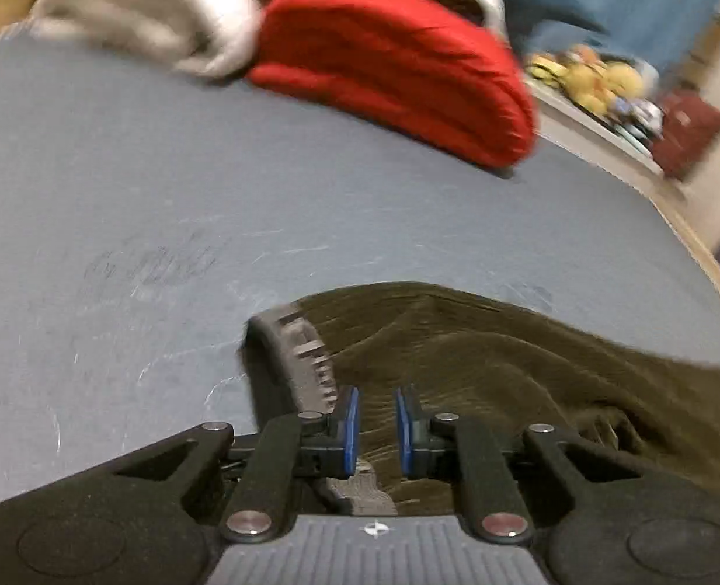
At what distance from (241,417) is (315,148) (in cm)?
42.6

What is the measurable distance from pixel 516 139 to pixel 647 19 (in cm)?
152.2

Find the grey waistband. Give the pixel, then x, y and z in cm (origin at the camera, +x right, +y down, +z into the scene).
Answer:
[299,351], at (-3.6, 3.4, 25.2)

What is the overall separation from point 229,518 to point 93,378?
24.2 centimetres

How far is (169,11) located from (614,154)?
1.316 metres

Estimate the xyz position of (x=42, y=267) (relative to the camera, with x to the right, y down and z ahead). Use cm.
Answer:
(-25.9, -2.1, 28.4)

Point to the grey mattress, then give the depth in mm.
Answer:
(159, 193), 398 mm

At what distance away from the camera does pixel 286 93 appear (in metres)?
0.685

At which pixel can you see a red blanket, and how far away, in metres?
(392, 59), 0.618 metres

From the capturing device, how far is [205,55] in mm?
596

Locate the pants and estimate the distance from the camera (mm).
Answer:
(509, 368), 355 mm

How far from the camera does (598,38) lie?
55.39 inches

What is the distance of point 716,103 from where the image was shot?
107.6 centimetres

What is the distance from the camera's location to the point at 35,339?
9.55 inches

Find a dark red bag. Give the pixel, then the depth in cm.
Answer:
[690,132], 109.7 cm

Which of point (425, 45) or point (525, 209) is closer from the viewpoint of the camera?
point (425, 45)

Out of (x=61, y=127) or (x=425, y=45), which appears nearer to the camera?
(x=61, y=127)

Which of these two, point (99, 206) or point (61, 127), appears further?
point (61, 127)

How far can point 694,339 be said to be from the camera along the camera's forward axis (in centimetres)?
63.2

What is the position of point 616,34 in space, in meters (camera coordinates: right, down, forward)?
(1.124, -1.151, 1.419)

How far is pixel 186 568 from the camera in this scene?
0.157 feet

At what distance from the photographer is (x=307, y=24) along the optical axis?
0.587 meters
